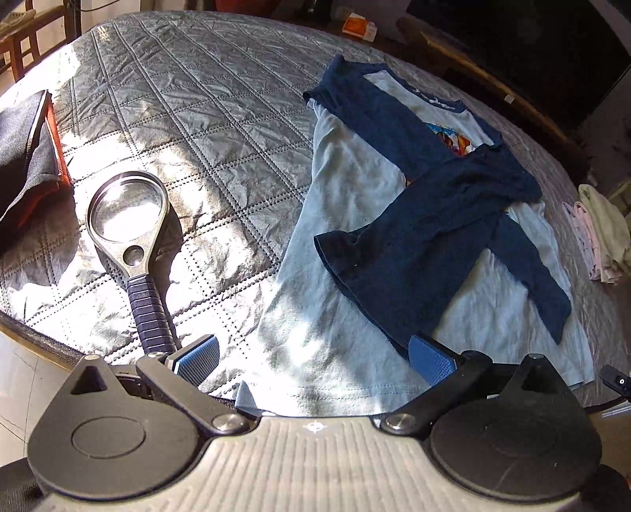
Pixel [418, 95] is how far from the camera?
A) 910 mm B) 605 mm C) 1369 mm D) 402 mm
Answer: D)
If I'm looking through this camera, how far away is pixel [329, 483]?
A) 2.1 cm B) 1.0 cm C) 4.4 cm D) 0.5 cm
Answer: C)
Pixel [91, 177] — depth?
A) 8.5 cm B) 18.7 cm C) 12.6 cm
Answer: B)
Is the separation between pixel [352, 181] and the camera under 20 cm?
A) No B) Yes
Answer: A)
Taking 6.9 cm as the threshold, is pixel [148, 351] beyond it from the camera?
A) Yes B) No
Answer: A)
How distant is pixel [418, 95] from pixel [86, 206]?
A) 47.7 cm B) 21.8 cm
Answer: A)
